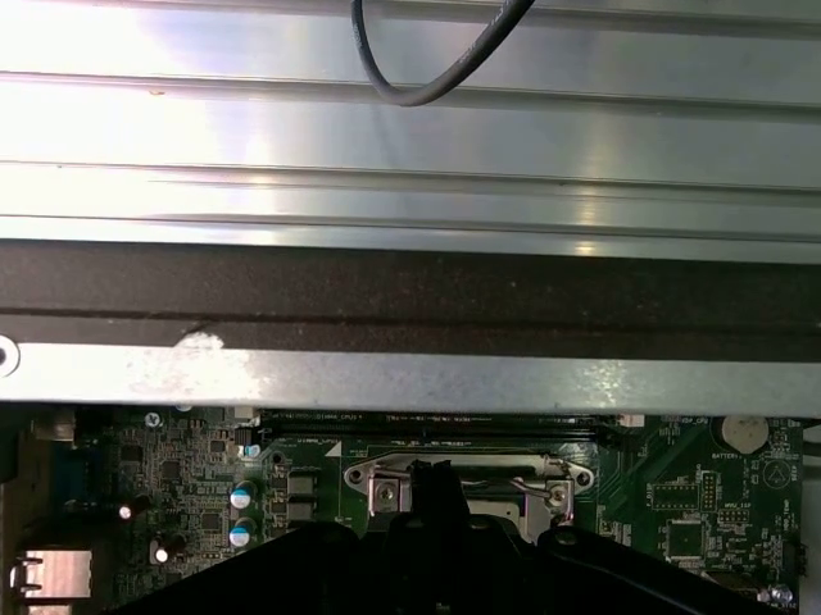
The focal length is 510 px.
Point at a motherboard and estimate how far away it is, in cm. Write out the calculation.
Position in the image: (193, 486)
Endpoints: (53, 505), (798, 512)
Apparent span = sqrt((798 - 53)^2 + (512 - 505)^2) = 745 px
Physical span: about 30.9 cm
Depth = focal length * physical span / apparent span = 510 * 30.9 / 745 = 21.2 cm
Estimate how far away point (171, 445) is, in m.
0.208
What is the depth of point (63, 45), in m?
0.219
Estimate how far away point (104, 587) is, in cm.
19.5
